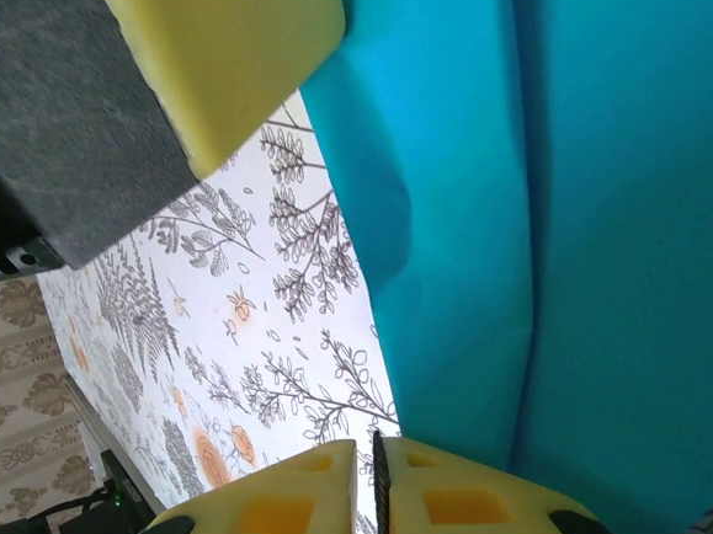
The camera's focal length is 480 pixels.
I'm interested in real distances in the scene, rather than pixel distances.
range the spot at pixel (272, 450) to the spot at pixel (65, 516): 41 centimeters.
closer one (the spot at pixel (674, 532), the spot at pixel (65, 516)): The spot at pixel (674, 532).
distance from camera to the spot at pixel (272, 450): 18 centimeters.
